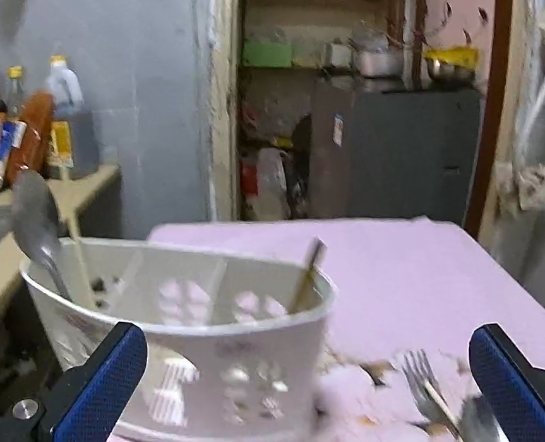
The spot at pixel (475, 276) — depth? (Unit: cm) No need to be exact. Leave out the unit.
Answer:
44
From where the camera stands, is the spot at pixel (479, 68) or the spot at pixel (484, 127) closer?
Answer:
spot at pixel (484, 127)
Need depth of the spot at pixel (91, 86) from the camera. (Unit: cm) No need to be exact. Leave out the unit.
Answer:
73
Need depth of the spot at pixel (321, 382) from the camera. (Unit: cm) No need to be exact. Leave out the unit.
Answer:
29
Give me the depth of the spot at pixel (59, 129). (Unit: cm) No need to be exact. Leave out the unit.
Answer:
67
How far is the spot at pixel (335, 204) from where the picture was taken? (Unit: cm) No need to be exact. Leave out the unit.
Answer:
139
